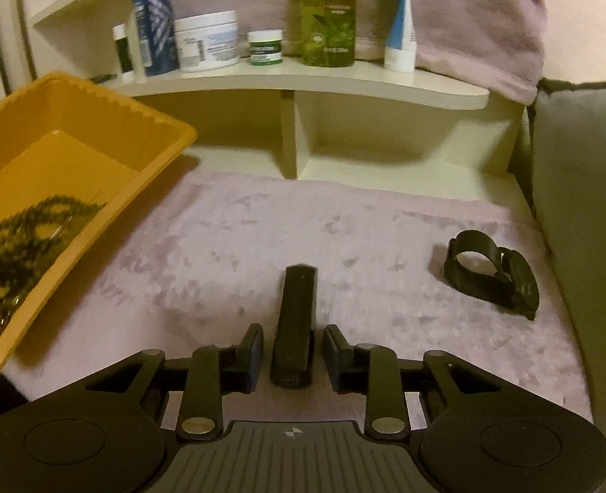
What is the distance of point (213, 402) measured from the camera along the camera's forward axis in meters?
0.062

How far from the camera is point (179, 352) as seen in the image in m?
0.164

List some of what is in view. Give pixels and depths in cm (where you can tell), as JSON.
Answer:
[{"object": "curved cream wooden shelf", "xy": [337, 80], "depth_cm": 22.4}, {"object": "looped strap", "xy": [493, 273]}, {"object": "white cream jar", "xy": [207, 41], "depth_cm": 24.5}]

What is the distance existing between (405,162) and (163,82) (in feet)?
0.850

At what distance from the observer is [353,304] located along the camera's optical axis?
0.188 meters

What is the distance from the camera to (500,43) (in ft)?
0.706

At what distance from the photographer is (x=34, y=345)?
156 millimetres

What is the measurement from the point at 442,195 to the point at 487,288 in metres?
0.124

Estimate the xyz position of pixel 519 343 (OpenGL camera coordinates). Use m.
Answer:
(0.134, -0.059, -0.160)

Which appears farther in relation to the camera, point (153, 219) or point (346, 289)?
point (153, 219)

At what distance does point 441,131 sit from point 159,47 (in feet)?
1.020

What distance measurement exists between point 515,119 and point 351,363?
0.326 meters

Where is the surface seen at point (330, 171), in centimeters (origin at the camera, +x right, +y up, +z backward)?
(2.7, 7.2, -30.9)

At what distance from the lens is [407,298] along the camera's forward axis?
19.0 cm

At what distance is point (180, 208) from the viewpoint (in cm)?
26.1

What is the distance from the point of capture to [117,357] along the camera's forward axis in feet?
0.519

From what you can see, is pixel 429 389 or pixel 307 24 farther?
pixel 307 24
